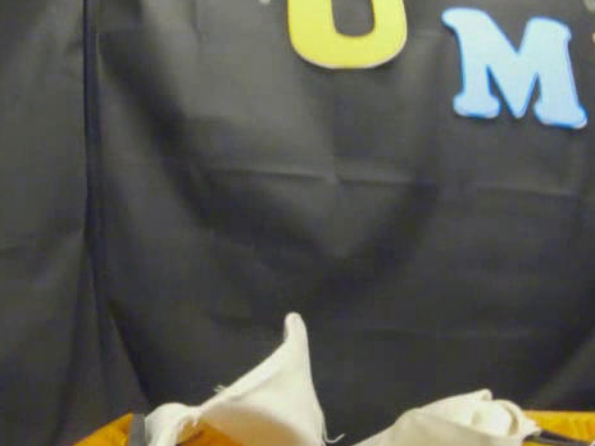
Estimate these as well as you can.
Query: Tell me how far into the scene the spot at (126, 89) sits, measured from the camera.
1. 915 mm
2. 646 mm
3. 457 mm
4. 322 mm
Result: 1
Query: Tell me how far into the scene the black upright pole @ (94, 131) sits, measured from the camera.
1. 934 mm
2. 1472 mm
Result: 1
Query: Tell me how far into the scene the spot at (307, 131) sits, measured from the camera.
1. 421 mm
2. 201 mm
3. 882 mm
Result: 3
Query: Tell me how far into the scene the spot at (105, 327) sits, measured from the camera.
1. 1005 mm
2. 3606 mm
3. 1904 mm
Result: 1
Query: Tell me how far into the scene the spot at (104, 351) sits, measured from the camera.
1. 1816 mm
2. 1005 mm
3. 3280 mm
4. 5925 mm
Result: 2
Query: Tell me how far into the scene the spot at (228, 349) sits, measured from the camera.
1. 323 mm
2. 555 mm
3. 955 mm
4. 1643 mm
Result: 3
